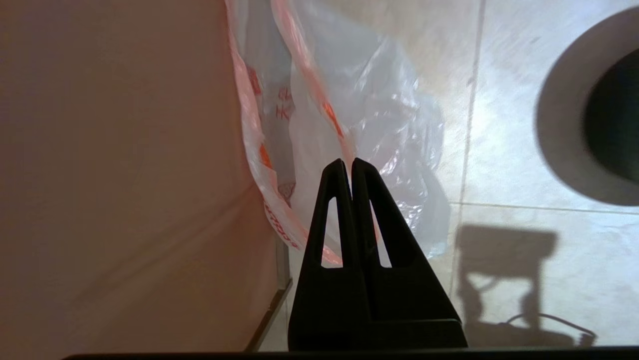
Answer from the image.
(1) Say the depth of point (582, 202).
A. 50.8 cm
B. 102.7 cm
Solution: A
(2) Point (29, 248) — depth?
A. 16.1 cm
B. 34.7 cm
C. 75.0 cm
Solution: A
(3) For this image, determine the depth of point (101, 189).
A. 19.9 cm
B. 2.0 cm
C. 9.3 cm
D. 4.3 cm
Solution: A
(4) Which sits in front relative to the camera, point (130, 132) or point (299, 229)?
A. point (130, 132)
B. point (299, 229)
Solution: A
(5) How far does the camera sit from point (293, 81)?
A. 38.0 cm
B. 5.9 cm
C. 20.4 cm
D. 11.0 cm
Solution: A
